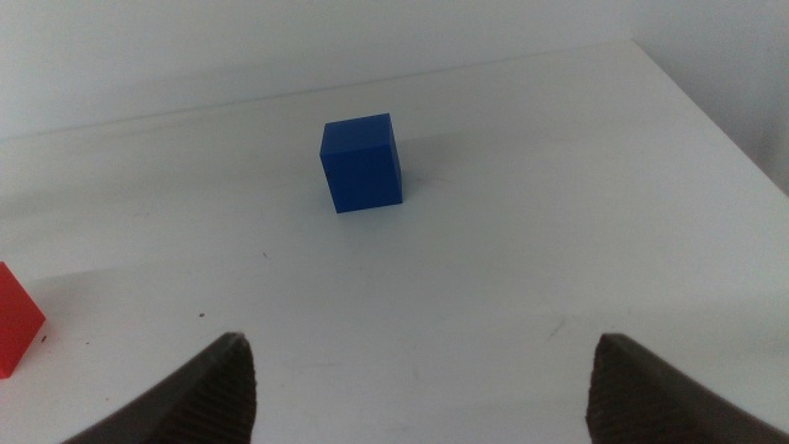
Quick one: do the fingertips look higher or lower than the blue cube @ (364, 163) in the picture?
lower

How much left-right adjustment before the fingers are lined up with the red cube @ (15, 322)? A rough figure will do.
10 inches to the left

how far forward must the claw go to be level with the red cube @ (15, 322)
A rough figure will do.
approx. 8 inches

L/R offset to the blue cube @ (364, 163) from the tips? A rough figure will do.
1 inch to the left

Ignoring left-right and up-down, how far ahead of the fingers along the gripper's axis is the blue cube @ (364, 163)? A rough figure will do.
approx. 11 inches

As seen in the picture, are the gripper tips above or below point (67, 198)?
below

